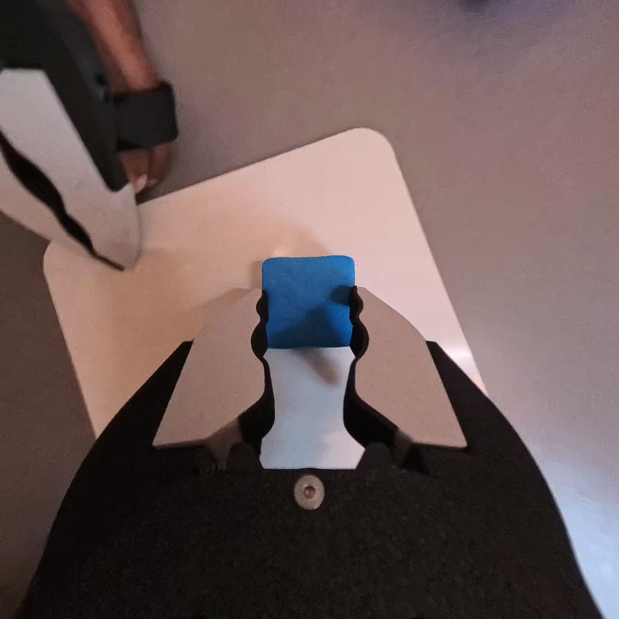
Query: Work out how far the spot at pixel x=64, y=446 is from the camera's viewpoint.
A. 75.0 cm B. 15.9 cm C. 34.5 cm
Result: B
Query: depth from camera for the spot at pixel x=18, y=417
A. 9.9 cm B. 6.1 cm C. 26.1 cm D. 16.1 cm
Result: D
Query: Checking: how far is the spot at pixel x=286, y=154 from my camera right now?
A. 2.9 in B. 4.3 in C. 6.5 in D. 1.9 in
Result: C
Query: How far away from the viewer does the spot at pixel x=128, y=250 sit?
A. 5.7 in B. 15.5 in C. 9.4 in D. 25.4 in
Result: A
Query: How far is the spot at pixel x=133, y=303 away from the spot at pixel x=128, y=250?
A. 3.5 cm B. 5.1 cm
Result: A
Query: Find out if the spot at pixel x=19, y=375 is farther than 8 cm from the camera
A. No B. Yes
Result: B
